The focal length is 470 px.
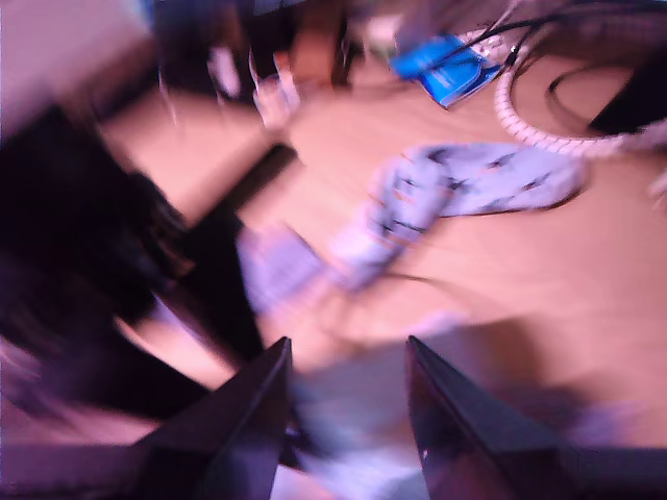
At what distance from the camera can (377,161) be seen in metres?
0.545

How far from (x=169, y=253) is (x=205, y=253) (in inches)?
0.46

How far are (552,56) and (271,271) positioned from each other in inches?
15.77

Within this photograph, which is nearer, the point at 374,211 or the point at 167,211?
the point at 167,211

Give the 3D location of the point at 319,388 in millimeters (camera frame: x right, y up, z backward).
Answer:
(-18, -115, -399)

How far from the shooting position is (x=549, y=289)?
38.5cm

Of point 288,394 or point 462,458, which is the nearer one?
point 462,458

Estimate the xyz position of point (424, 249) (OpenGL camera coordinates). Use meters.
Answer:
(0.081, 0.003, -0.450)

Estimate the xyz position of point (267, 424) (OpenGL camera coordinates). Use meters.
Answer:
(-0.016, -0.037, -0.102)

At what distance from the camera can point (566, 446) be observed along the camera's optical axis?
76 millimetres

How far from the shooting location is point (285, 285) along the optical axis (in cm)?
46.9

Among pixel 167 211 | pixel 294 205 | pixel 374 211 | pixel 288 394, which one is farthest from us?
pixel 294 205

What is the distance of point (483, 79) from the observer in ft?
1.817

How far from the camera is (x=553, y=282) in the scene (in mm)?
387

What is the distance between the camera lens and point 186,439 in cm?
8.0

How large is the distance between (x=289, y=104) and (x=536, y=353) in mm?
472

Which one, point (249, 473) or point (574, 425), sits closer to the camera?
point (249, 473)

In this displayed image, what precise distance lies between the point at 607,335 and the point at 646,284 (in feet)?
0.174

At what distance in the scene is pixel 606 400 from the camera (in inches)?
12.80

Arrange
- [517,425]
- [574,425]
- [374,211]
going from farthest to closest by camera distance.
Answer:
[374,211] > [574,425] > [517,425]

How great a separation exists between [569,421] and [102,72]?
825 millimetres

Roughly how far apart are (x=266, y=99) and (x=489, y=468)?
0.664 m

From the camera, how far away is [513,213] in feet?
1.443
